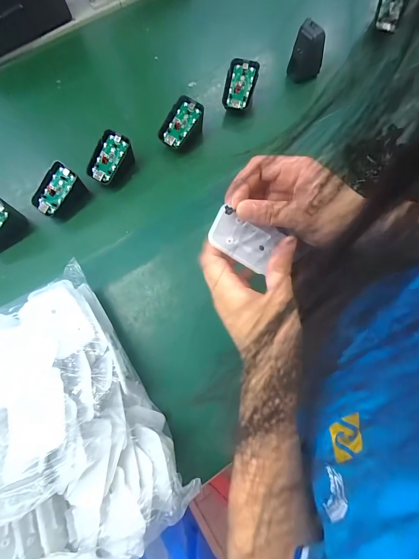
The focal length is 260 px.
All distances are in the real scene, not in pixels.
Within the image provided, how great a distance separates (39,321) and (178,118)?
320mm

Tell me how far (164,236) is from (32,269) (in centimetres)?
17.8

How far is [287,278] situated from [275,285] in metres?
0.011

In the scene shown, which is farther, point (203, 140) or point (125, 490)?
point (203, 140)

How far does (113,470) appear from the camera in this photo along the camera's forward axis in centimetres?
24.2

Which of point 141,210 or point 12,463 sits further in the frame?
point 141,210

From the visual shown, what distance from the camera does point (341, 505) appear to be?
155 millimetres

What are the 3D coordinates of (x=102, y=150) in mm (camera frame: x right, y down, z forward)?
(-148, -178, 360)

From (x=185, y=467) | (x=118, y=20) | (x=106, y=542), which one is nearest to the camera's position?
(x=106, y=542)

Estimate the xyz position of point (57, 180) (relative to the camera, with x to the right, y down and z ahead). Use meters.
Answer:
(-0.202, -0.131, 0.346)

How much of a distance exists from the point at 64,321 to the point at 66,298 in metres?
0.024

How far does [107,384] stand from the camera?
0.253m

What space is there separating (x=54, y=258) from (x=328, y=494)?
380mm

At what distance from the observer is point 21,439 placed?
20.7 cm

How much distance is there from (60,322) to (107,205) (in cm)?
18.0

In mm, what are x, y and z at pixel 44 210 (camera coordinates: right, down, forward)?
(-220, -91, 348)

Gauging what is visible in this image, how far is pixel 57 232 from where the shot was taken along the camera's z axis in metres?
0.363

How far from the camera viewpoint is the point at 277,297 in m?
0.203

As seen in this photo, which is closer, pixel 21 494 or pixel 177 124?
pixel 21 494

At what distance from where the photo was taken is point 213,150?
0.404 meters

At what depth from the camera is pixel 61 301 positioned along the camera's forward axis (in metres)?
0.272

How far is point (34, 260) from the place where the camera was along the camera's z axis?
1.153 ft

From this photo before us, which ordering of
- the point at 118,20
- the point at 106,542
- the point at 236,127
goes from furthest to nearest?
the point at 118,20, the point at 236,127, the point at 106,542
